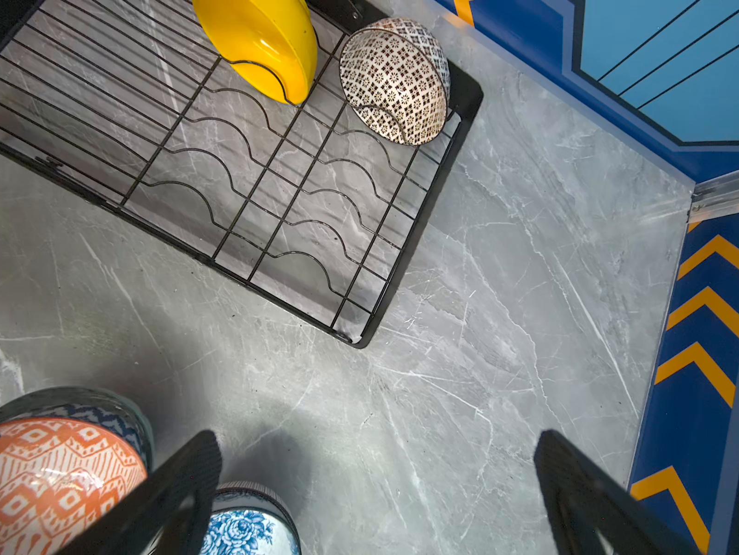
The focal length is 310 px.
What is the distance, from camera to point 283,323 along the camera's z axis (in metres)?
0.330

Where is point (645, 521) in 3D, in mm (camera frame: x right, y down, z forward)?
(56, 46, 62)

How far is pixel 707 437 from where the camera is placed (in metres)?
0.383

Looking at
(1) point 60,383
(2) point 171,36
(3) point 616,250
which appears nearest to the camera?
(1) point 60,383

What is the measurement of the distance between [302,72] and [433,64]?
11.4 cm

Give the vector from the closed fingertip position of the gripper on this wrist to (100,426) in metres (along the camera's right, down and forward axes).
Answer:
(-0.197, 0.053, 0.142)

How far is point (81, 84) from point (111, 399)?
0.282m

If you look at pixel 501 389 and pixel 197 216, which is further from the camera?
pixel 501 389

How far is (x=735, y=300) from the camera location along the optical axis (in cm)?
40.7

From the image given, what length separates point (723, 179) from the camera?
448 mm

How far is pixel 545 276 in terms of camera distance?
39.1 centimetres

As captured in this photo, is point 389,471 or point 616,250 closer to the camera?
point 389,471

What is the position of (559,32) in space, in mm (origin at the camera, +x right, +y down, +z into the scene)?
(246, -297, 384)

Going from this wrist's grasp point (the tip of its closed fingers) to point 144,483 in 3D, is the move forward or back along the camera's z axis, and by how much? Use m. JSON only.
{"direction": "back", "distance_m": 0.024}

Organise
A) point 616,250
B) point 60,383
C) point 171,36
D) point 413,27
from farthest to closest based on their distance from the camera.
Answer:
point 616,250
point 171,36
point 60,383
point 413,27

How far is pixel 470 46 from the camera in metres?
0.399

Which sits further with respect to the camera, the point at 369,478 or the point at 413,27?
the point at 369,478

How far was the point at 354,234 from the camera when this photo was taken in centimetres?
34.0

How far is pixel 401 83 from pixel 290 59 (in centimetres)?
12.2

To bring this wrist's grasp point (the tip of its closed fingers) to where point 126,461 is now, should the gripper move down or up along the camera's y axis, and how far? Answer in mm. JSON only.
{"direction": "down", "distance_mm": 78}

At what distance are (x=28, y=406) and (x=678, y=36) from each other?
0.688m

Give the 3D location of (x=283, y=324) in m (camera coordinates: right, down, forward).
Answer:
(-0.089, 0.046, 0.330)

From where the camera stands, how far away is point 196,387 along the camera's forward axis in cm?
31.2

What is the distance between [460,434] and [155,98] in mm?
466

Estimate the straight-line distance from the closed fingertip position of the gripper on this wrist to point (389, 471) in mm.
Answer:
283

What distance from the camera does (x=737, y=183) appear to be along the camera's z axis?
0.434 m

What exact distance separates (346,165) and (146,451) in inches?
11.82
